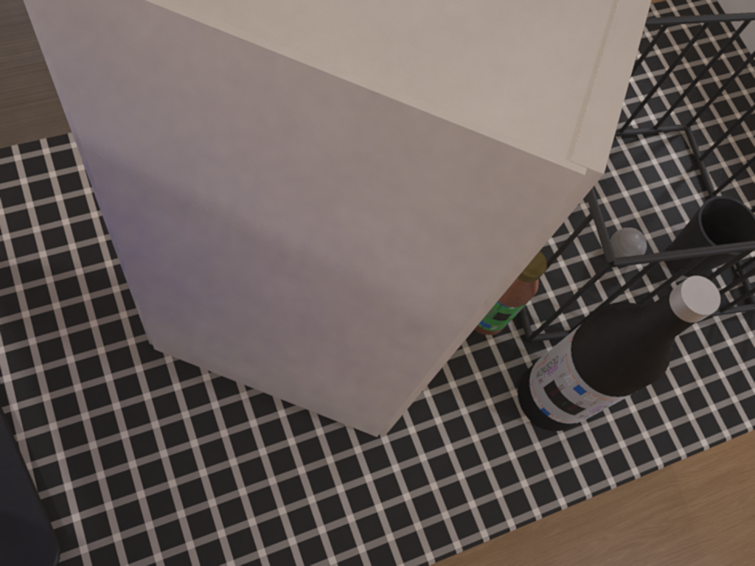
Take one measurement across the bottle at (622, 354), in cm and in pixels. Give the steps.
Physical span ≈ 7.4 cm
Edges: (598, 310), (641, 388)
Apparent span = √((641 − 598)² + (388 − 310)²) = 89 px
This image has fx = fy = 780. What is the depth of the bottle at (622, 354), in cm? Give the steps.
Distance = focal length × physical span / apparent span = 780 × 7.4 / 89 = 64.9 cm
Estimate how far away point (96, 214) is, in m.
0.837
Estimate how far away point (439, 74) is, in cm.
31.6
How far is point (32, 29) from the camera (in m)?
1.020
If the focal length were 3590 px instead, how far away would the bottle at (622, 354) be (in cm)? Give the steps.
Distance = focal length × physical span / apparent span = 3590 × 7.4 / 89 = 298.5 cm
